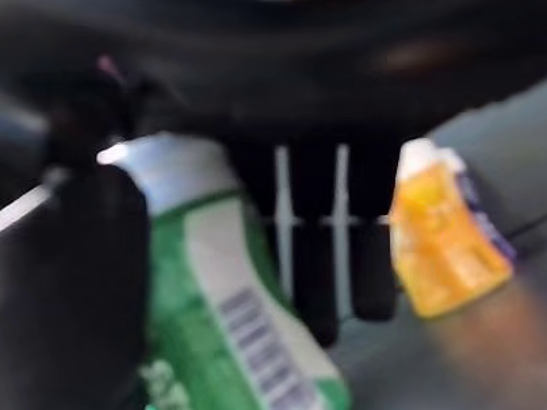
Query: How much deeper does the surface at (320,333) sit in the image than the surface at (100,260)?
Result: by 4.8 centimeters
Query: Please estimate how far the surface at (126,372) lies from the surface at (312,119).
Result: That's roughly 5.4 centimeters.
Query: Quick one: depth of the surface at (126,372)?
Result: The surface at (126,372) sits about 7.1 centimeters away.
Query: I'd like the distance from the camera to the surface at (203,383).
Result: Looks like 7.2 centimeters.
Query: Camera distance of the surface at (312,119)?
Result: That's 6.7 centimeters.
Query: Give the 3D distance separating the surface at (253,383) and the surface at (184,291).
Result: Around 2.1 centimeters, point to point.
